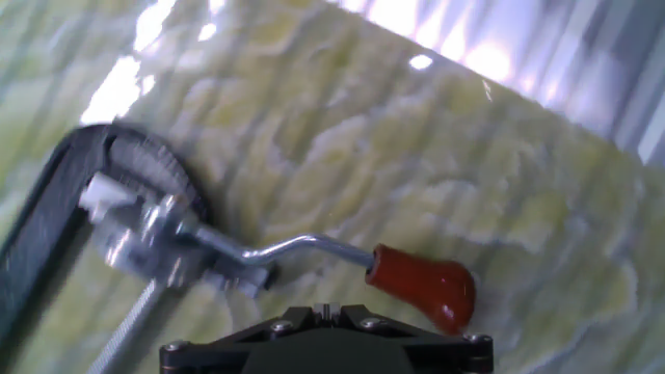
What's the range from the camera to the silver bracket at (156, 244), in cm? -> 28.6cm
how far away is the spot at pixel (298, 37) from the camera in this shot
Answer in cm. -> 36.0cm
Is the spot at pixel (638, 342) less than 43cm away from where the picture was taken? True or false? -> true
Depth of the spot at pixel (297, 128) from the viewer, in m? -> 0.361m
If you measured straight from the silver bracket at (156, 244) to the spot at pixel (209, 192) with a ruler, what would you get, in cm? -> 8.8cm
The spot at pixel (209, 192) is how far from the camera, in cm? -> 36.7cm
